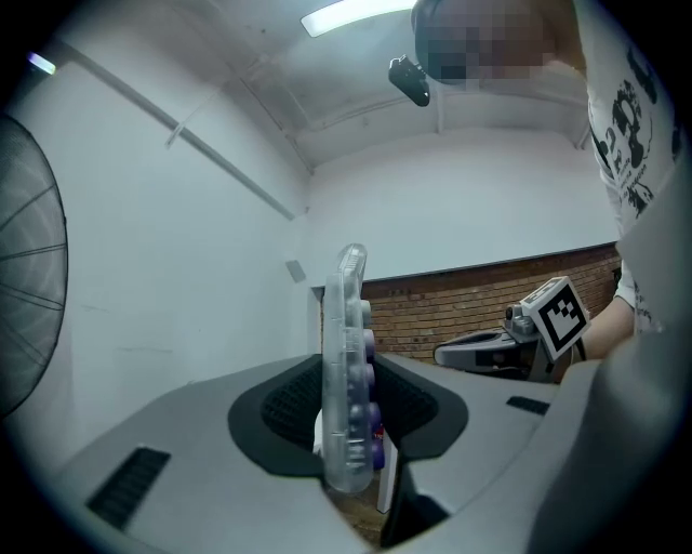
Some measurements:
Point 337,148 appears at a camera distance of 201 cm.
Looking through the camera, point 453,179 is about 146 cm away.
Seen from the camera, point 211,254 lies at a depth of 93 cm.
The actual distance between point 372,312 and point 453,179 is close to 171 cm.
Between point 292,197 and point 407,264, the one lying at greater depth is point 292,197.
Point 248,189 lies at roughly 125 cm from the camera.
